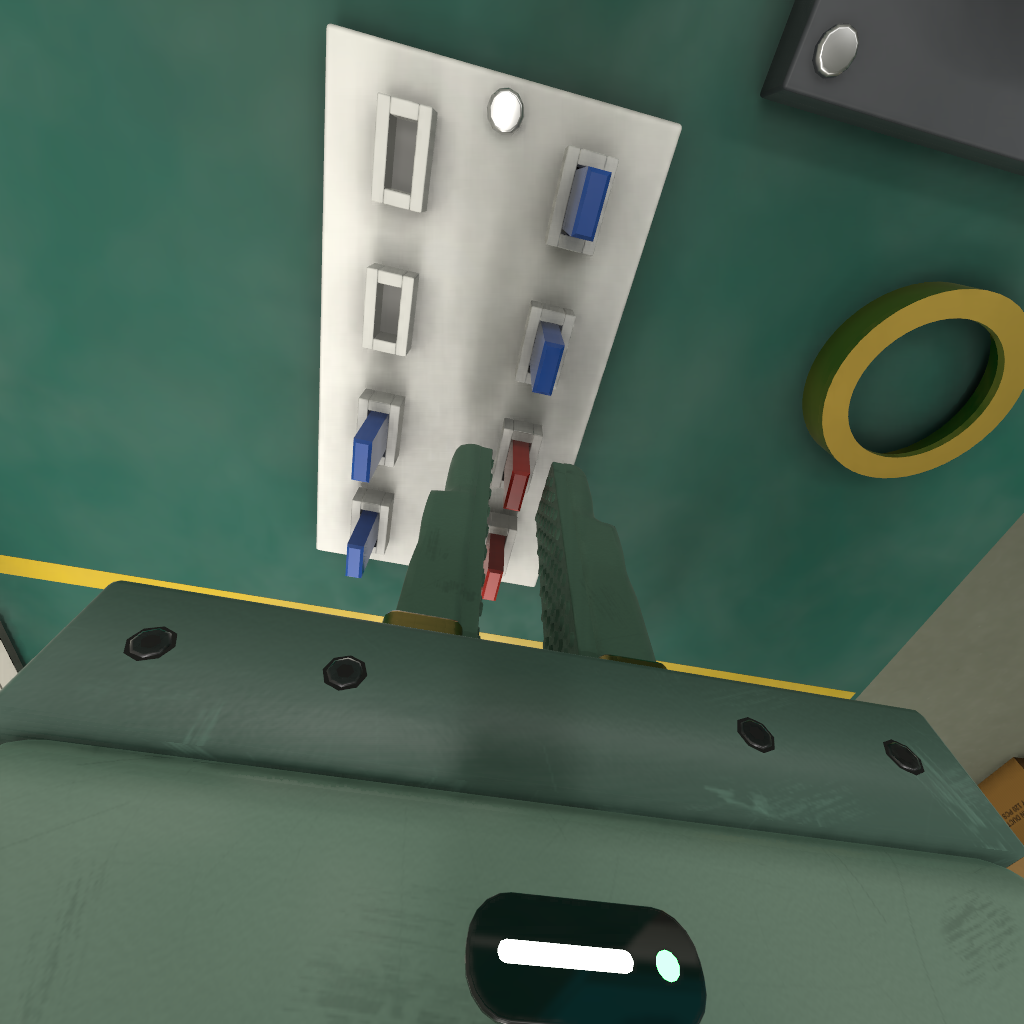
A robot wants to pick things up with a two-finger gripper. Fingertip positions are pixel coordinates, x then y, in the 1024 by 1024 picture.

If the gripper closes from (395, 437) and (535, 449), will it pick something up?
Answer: No

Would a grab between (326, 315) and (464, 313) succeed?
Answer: Yes

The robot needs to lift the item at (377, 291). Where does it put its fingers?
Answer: [[330, 291], [456, 322]]

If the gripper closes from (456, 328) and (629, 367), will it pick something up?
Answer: Yes

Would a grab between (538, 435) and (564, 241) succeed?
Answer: No

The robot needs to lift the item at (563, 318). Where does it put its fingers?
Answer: [[483, 333], [605, 361]]

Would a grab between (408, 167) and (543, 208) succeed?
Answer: No

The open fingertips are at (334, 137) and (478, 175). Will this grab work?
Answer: Yes

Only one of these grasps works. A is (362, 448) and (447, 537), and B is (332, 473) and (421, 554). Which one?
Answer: B

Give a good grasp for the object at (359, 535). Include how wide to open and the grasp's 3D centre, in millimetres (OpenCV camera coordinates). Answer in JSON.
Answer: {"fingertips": [[320, 512], [422, 529]], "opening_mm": 36, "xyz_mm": [-49, 3, 179]}

